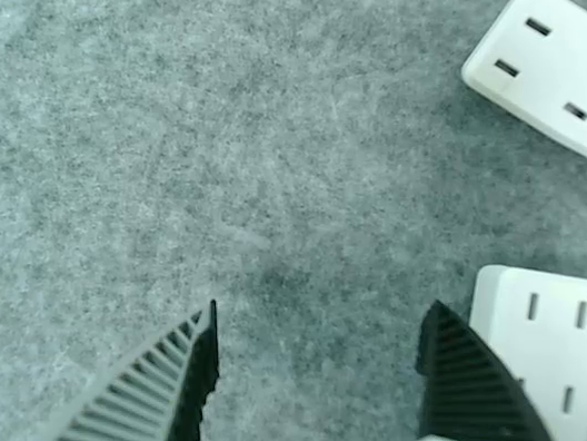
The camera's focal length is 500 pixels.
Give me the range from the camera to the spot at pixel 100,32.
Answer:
Approximately 15.9 cm.
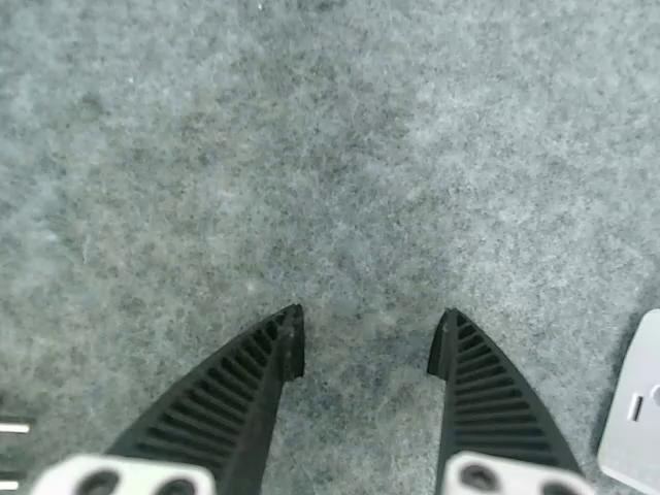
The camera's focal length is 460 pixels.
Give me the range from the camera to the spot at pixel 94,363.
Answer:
Approximately 11.5 cm.
